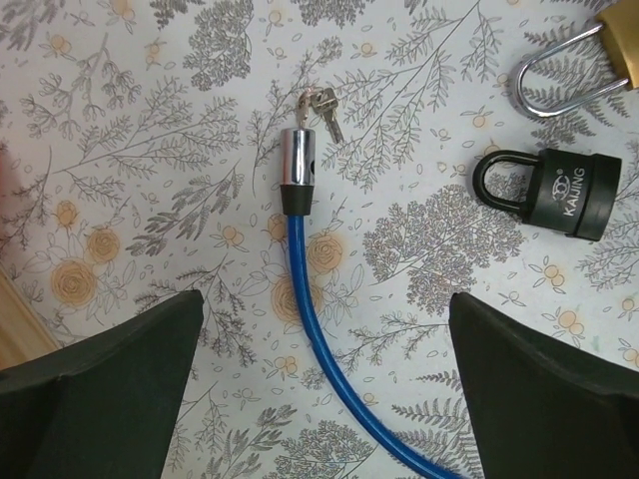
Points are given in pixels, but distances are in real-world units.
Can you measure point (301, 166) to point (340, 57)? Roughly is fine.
Approximately 88 millimetres
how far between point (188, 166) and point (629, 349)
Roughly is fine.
Approximately 352 millimetres
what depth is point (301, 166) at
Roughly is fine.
Approximately 300 millimetres
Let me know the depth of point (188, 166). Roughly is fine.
Approximately 332 millimetres
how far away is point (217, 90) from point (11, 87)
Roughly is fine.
Approximately 169 millimetres
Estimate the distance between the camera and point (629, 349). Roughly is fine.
Approximately 299 millimetres
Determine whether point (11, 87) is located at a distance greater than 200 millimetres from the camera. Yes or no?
Yes
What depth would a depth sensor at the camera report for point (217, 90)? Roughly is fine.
Approximately 326 millimetres
